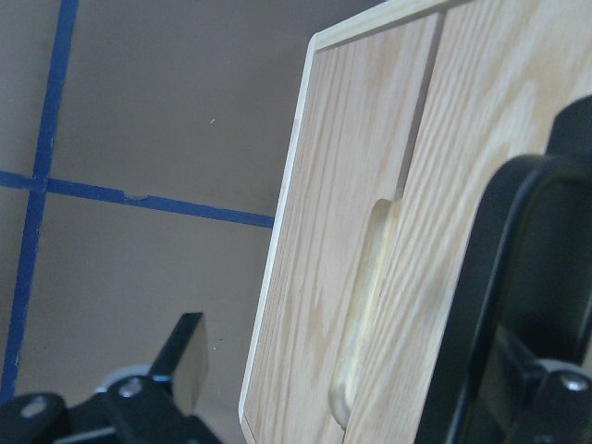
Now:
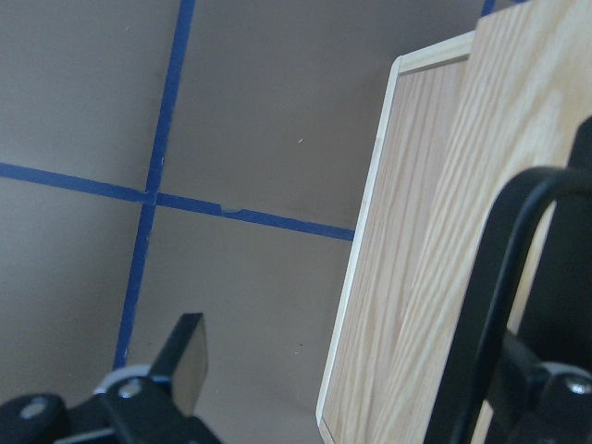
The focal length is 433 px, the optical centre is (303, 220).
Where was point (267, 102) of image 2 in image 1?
[173, 78]
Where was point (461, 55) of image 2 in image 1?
[370, 28]
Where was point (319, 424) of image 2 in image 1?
[241, 421]
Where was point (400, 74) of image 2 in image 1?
[316, 51]
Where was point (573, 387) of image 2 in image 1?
on the gripper
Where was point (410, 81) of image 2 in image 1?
[325, 59]
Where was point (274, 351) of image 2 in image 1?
hidden
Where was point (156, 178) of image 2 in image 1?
[45, 161]
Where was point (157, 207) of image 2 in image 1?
[48, 194]
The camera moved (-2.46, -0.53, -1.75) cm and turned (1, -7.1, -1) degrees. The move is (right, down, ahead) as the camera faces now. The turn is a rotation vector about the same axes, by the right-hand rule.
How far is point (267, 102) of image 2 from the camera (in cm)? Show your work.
Same point in image 1: (173, 78)
Lens distortion: small
With the camera's turn undone = (173, 78) rotated by (-1, 7.1, 1) degrees = (233, 88)
Parallax in x = 233 − 267 = -34 px
Pixels from centre = 233 − 303 = -70 px
Depth = (focal length × move right − pixels from centre × move ahead) / parallax = (433 × (-2.46) − (-70) × (-1.75)) / (-34) = (-1065.18 − 122.5) / (-34) = -1187.68 / (-34) = 34.9 cm
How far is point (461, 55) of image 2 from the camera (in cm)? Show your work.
Same point in image 1: (370, 28)
Lens distortion: small
With the camera's turn undone = (370, 28) rotated by (-1, 7.1, 1) degrees = (429, 33)
Parallax in x = 429 − 461 = -32 px
Pixels from centre = 429 − 303 = 126 px
Depth = (focal length × move right − pixels from centre × move ahead) / parallax = (433 × (-2.46) − 126 × (-1.75)) / (-32) = (-1065.18 − (-220.5)) / (-32) = -844.68 / (-32) = 26.4 cm
